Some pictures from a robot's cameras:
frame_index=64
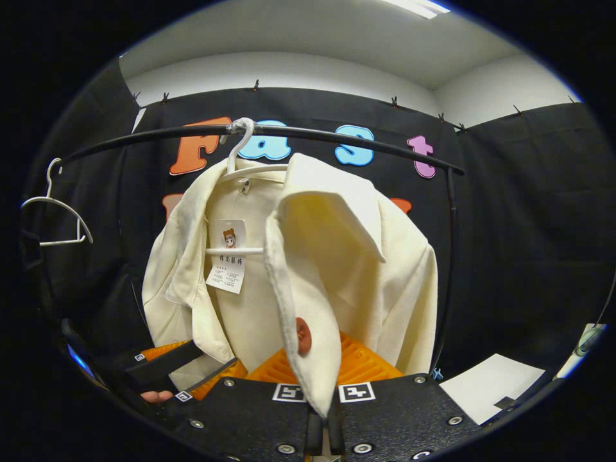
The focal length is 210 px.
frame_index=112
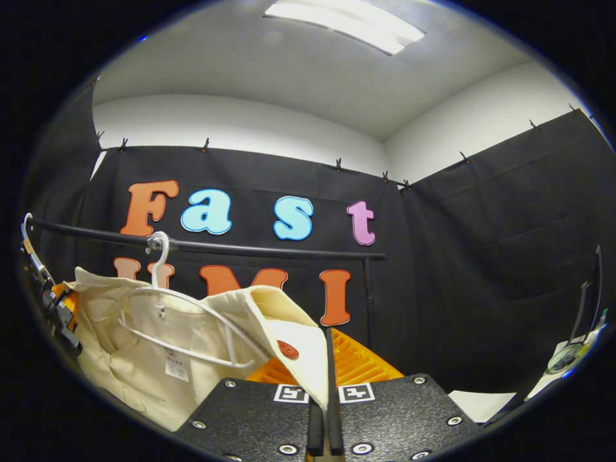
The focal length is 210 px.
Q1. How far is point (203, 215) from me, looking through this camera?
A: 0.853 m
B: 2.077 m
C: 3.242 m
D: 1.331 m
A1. A

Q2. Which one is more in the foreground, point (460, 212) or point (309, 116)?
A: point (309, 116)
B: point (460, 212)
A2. B

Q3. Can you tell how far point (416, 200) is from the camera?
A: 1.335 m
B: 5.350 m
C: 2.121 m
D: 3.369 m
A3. A

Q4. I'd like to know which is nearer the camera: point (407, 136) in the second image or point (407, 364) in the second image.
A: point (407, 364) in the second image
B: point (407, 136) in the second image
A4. A

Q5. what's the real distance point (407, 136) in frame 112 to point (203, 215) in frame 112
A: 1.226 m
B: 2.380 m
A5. B

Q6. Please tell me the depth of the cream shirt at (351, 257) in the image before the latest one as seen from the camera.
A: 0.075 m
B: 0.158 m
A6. B

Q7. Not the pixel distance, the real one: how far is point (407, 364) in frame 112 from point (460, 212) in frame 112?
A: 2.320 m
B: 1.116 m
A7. B

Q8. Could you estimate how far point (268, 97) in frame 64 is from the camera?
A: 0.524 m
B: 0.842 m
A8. B

